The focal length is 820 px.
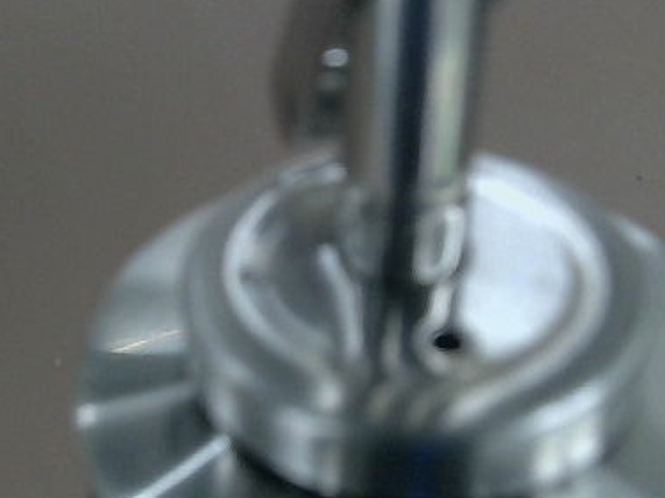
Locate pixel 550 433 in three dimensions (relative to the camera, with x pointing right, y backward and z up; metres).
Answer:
(0.036, -0.135, -0.030)

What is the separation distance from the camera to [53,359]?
27.8 centimetres

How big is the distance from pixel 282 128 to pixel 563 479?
212 mm

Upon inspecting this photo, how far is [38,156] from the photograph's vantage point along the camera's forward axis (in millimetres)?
316

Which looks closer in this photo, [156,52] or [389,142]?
[389,142]

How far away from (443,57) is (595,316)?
54 mm

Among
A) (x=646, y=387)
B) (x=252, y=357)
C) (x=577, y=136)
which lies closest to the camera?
(x=252, y=357)

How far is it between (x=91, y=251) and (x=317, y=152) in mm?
97

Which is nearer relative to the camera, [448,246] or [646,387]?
[448,246]

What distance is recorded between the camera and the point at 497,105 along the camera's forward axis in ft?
1.16

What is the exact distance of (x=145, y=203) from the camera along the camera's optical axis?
1.021 ft

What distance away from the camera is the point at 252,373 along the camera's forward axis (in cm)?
13.6

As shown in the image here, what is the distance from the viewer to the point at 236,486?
5.33 inches

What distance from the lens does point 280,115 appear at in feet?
1.08

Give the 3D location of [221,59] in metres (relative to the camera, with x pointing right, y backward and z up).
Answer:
(-0.047, -0.349, 0.081)

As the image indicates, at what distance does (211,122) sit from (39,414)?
134 millimetres

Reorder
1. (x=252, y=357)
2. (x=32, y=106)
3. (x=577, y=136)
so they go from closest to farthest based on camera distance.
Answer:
(x=252, y=357), (x=32, y=106), (x=577, y=136)

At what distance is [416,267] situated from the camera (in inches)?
5.79

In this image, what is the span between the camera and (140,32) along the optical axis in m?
0.35

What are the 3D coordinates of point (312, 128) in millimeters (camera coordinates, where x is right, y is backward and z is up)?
(-8, -321, 47)

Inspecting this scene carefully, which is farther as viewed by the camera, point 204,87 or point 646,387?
point 204,87

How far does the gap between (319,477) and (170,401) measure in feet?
0.11

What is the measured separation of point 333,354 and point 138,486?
0.04 m
